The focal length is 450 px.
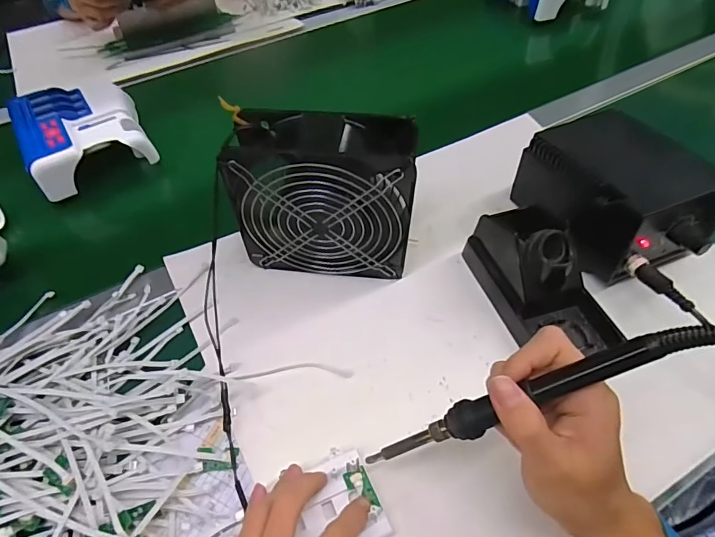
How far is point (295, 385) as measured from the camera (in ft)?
1.21

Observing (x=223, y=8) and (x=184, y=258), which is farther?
(x=223, y=8)

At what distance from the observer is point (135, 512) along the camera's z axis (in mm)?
288

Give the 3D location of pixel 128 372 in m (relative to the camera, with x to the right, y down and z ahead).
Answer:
(-0.192, 0.086, 0.361)

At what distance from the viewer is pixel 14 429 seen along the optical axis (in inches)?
12.57

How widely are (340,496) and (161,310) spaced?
230mm

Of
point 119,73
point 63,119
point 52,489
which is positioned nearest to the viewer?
point 52,489

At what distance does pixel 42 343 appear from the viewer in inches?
14.49

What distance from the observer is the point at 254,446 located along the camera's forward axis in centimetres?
33.5

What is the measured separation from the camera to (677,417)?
1.358ft

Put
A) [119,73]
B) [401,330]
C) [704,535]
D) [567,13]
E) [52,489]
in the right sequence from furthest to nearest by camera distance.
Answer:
[567,13], [119,73], [704,535], [401,330], [52,489]

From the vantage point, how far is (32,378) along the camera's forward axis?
0.35 metres

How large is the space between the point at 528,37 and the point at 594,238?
1.783ft

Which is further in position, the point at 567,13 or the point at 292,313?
the point at 567,13

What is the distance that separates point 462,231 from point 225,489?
12.92 inches

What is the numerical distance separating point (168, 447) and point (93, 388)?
7.6 centimetres

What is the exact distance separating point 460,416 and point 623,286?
0.24 metres

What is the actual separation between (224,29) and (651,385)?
31.43 inches

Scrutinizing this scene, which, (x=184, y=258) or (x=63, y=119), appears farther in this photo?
(x=63, y=119)

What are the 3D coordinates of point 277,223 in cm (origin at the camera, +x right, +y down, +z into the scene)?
(-6.9, -3.8, 37.7)

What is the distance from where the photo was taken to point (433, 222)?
1.600 feet

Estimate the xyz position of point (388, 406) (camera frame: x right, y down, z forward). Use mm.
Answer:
(24, 111, 361)

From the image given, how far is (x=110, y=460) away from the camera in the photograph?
0.33 metres
